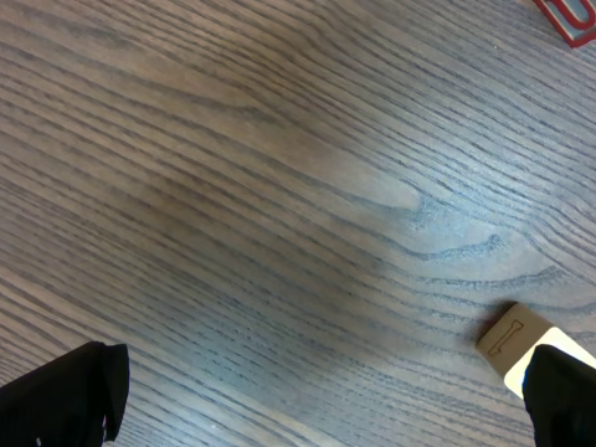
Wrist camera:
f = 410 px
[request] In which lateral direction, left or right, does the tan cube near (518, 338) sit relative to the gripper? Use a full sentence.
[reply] Relative to the gripper, the tan cube near (518, 338) is on the right.
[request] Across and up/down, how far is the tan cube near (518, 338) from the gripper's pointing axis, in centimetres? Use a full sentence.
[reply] To center the tan cube near (518, 338) on the tool axis, the gripper moves 8.5cm to the right and 4.0cm down.
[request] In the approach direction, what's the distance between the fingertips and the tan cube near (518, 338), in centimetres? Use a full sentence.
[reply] The approach depth from the fingertips to the tan cube near (518, 338) is about 5.5cm.
